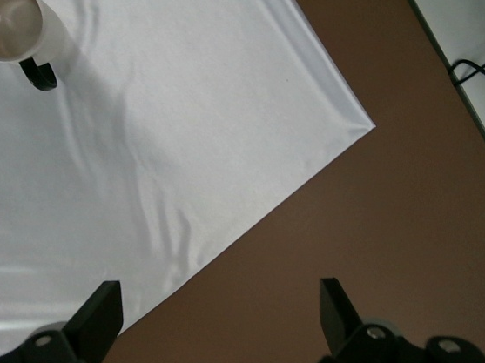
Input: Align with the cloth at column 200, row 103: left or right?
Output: left
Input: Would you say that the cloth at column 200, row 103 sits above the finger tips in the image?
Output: yes
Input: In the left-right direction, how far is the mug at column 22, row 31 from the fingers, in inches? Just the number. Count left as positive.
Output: +10.8
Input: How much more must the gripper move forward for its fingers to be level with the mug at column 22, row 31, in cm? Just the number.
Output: 29.5
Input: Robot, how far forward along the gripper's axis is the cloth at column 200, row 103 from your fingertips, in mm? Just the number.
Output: 351
